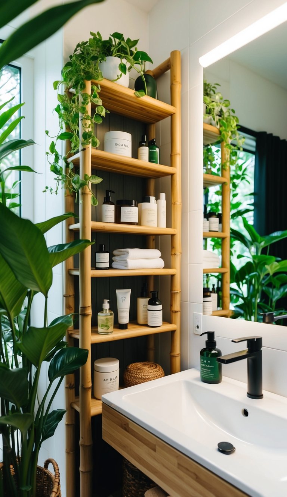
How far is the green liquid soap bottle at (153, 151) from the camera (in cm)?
151.0
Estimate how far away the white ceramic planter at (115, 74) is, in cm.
130.5
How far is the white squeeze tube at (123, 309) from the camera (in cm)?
139.5
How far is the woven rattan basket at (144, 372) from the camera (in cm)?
137.1
